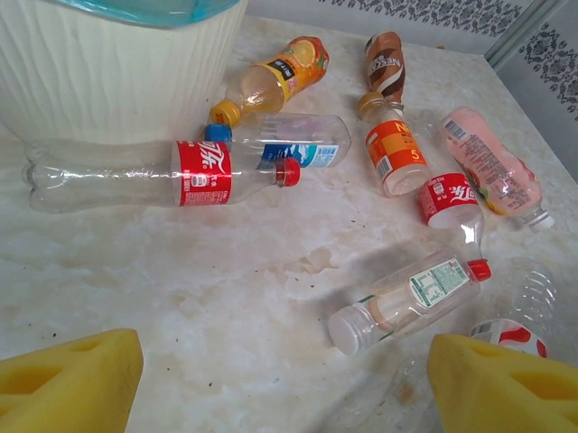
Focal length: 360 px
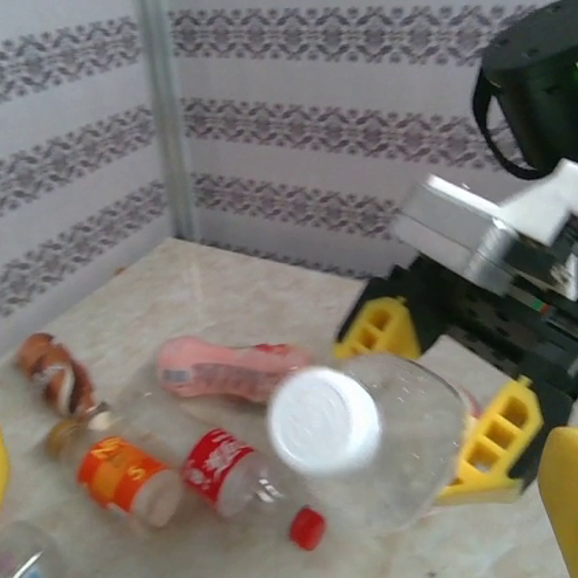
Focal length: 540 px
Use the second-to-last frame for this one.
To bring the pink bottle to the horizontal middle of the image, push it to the left.
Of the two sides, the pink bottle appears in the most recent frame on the left.
